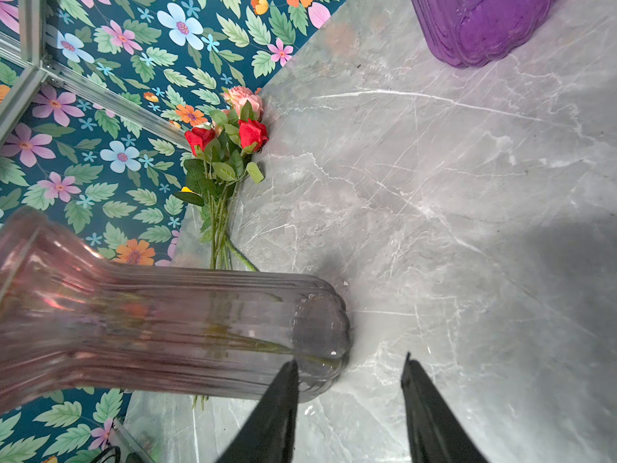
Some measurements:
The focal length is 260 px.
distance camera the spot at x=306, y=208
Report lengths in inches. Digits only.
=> 13.7
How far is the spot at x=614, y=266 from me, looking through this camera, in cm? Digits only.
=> 11.7
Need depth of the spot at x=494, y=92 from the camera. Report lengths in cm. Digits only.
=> 19.3
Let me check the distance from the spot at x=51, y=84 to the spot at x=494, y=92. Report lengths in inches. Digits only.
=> 37.5
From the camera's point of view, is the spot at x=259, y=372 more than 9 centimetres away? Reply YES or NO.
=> YES
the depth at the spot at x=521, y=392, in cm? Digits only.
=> 13.3
